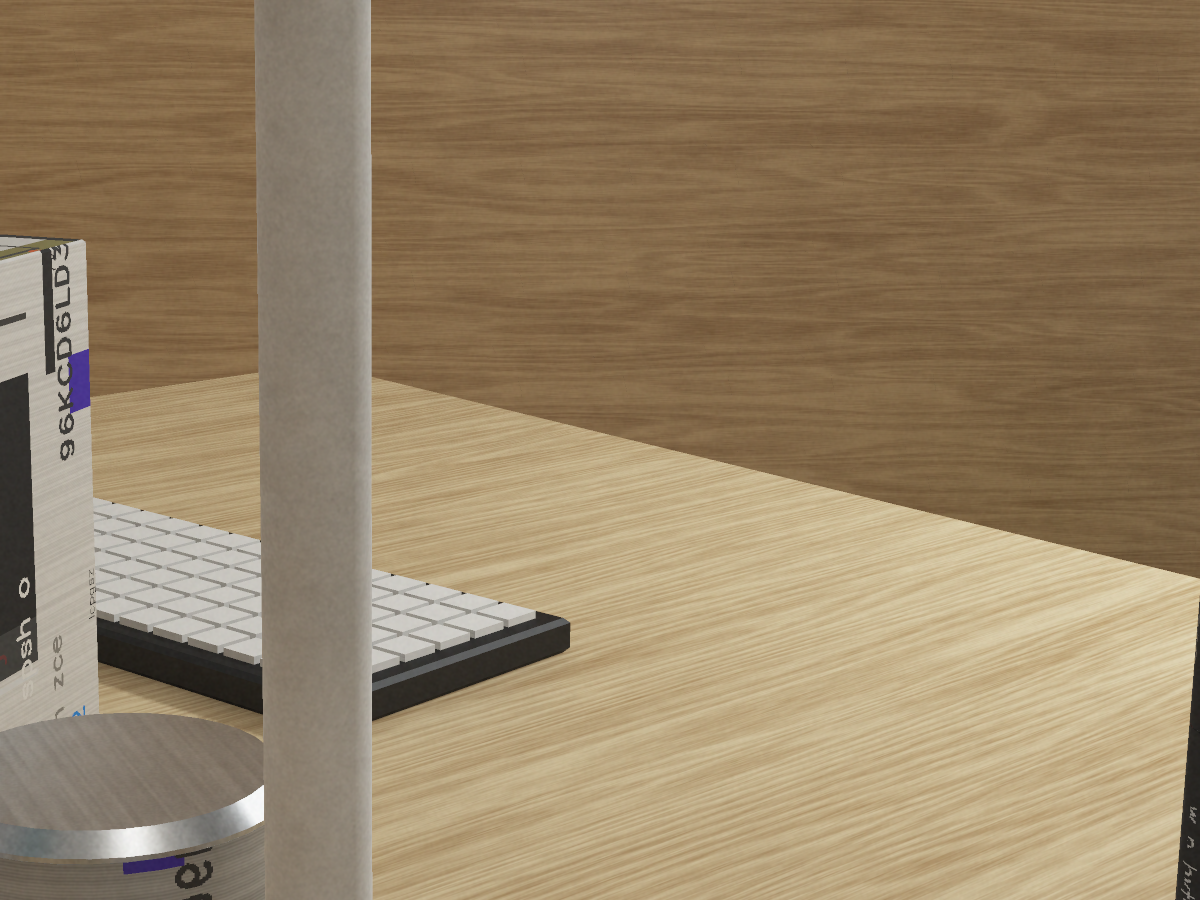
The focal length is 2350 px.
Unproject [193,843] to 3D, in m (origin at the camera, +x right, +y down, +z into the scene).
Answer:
(-0.076, 0.074, 0.442)

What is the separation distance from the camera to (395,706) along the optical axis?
83.1 cm

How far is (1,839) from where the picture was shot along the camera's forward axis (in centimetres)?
43.9

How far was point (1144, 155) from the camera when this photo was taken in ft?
11.264

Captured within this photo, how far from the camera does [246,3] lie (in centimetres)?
322.1

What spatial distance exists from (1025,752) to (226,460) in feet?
1.743

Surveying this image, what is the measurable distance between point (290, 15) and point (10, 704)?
42.2 centimetres

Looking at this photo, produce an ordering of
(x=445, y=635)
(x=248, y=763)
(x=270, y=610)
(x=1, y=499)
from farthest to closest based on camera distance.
(x=445, y=635)
(x=1, y=499)
(x=248, y=763)
(x=270, y=610)

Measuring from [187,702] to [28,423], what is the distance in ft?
0.646

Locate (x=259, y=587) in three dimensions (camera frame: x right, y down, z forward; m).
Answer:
(-0.134, 0.054, 0.924)

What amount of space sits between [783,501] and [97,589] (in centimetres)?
36.6

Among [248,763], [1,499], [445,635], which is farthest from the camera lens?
[445,635]

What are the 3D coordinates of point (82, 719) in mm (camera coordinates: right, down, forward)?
(-109, 57, 497)

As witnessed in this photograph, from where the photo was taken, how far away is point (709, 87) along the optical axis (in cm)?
332.9

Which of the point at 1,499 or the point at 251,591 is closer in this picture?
the point at 1,499

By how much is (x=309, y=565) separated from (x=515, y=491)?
846mm

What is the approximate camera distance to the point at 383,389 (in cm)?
139.1

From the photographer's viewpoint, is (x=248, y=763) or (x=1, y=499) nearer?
(x=248, y=763)

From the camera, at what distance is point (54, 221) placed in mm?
3254

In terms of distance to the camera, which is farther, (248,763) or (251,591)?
(251,591)

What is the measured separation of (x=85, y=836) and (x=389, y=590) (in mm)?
489

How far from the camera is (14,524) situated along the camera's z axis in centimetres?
66.7

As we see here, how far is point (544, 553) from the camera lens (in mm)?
1044
